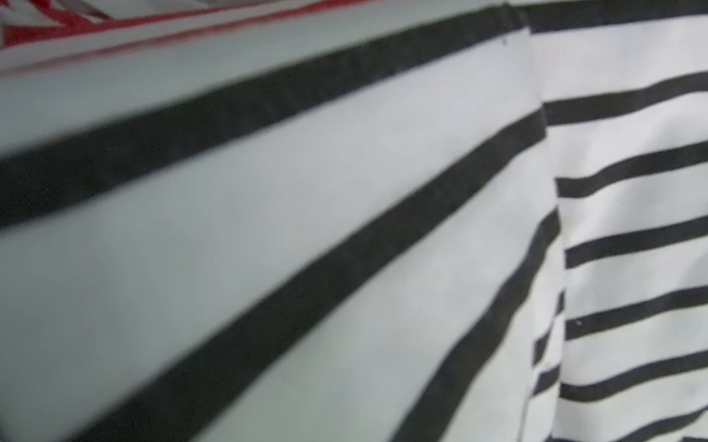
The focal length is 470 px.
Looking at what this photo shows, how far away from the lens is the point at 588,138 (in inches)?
3.99

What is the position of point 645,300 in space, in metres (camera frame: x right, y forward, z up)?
(0.077, 0.114, -0.020)

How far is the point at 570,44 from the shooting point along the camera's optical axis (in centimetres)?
9.3

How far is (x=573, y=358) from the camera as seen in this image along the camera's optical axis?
0.381 feet

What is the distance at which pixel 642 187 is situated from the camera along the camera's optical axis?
0.108 meters

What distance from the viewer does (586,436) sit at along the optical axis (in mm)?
120

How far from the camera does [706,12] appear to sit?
0.094 metres

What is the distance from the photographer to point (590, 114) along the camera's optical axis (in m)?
0.099

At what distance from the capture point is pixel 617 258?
0.368 ft

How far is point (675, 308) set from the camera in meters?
0.114
